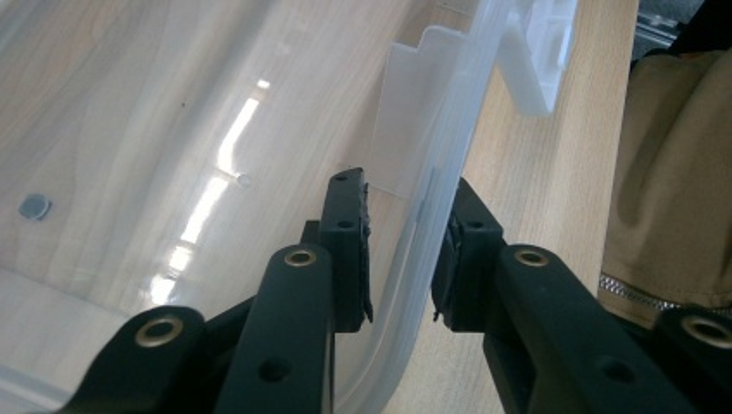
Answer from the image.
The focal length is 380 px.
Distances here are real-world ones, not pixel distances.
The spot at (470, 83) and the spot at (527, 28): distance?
47mm
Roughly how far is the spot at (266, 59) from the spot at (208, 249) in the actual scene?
103mm
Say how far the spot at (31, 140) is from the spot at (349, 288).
185mm
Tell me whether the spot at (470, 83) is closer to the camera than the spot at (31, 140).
yes
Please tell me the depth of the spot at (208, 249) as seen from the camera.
164mm
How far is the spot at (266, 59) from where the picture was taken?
197mm
